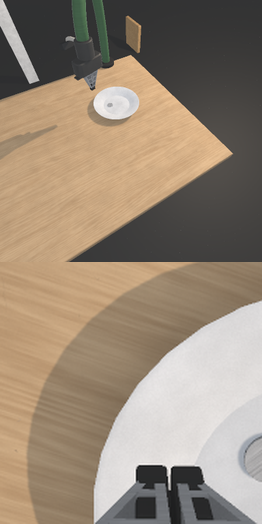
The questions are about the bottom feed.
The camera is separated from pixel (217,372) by 27.1 centimetres.
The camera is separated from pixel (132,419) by 27.3 centimetres.
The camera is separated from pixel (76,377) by 28.9 centimetres.
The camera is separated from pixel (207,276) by 27.1 centimetres.
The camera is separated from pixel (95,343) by 28.3 centimetres.
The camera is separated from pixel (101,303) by 27.7 centimetres.
